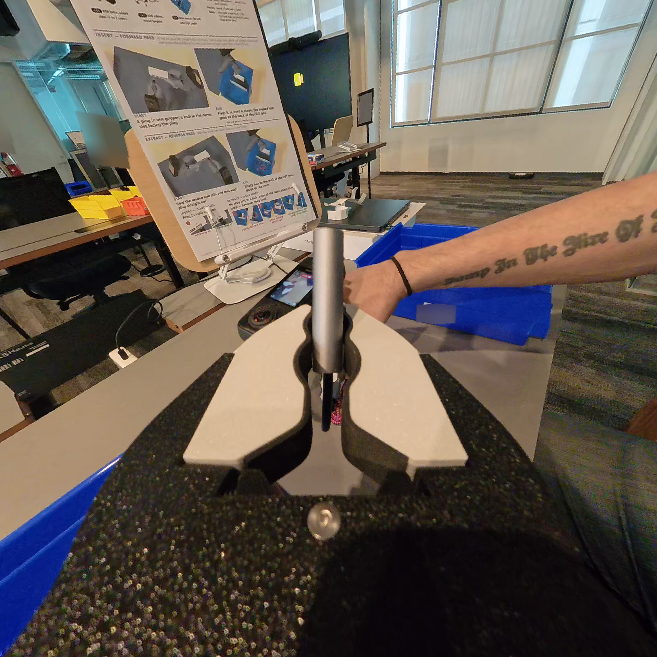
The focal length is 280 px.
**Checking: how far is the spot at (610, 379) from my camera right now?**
125.5cm.

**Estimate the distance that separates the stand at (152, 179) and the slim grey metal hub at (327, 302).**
50.1cm.

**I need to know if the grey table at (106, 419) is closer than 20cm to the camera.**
Nope.

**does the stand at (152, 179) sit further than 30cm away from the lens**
Yep.

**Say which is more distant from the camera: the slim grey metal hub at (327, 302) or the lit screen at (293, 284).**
The lit screen.

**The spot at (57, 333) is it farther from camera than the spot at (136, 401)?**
Yep.

